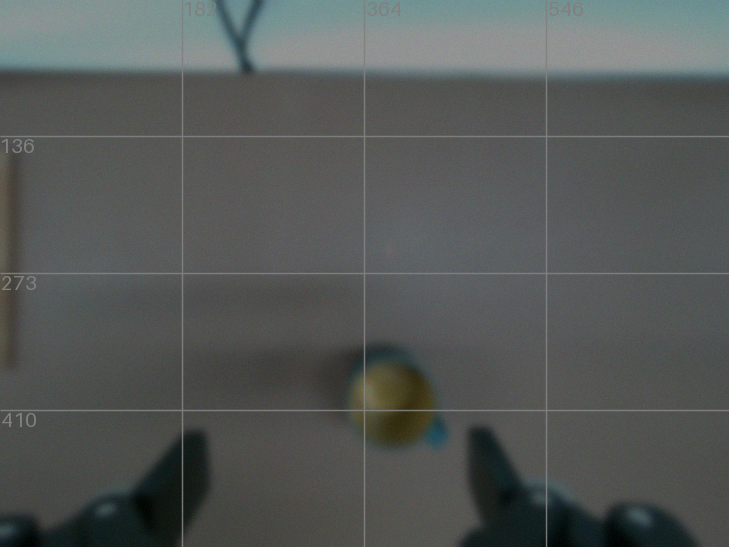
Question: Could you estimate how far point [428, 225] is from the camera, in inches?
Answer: 18.7in

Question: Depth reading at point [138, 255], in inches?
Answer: 18.6in

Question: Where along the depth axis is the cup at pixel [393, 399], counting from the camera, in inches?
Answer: 18.7in

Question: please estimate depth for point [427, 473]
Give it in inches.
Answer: 18.8in

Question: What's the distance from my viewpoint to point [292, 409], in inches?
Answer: 18.7in

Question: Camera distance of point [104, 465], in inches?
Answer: 18.7in

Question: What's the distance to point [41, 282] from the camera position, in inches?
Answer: 18.6in

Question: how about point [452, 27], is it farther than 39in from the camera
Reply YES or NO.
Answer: NO

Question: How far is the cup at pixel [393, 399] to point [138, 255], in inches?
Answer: 12.4in

